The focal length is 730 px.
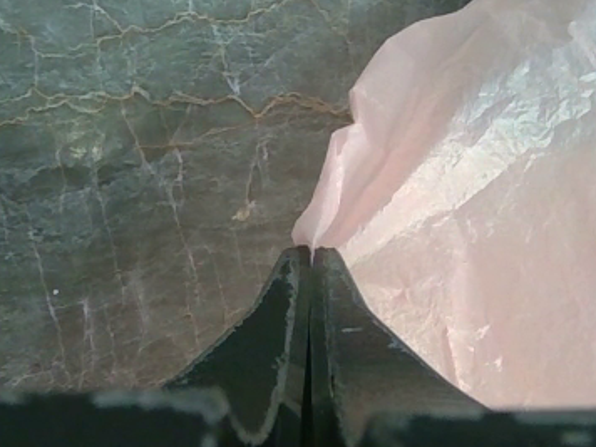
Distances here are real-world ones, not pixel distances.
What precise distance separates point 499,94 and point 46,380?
0.12 meters

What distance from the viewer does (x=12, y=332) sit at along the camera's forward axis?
164 millimetres

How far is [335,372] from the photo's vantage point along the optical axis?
0.284 ft

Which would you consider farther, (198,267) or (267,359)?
(198,267)

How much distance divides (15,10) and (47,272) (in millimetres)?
57

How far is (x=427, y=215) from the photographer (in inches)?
6.09

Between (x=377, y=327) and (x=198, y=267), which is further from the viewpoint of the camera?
(x=198, y=267)

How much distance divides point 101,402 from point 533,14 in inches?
5.90

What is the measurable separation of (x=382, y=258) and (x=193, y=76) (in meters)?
0.06

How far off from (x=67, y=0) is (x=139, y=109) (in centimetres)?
2.9

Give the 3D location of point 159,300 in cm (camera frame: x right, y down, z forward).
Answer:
(-3.4, 1.9, 18.2)

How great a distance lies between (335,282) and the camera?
0.407 ft

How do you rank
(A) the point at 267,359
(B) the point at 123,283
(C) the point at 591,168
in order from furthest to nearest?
(B) the point at 123,283 → (C) the point at 591,168 → (A) the point at 267,359

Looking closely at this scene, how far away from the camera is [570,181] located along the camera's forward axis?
156 mm

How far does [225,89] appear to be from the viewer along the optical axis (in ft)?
0.59

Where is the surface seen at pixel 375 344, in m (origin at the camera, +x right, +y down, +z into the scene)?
(0.010, 0.016, 0.097)

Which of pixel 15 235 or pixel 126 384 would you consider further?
pixel 126 384

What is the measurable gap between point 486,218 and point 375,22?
0.07 meters

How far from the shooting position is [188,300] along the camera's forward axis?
18.7cm

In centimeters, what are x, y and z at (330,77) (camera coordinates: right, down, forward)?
(0.9, -4.0, 19.6)

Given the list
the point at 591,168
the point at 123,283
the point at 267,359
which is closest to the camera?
the point at 267,359

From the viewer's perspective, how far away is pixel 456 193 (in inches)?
6.10

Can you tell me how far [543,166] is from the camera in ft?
0.51
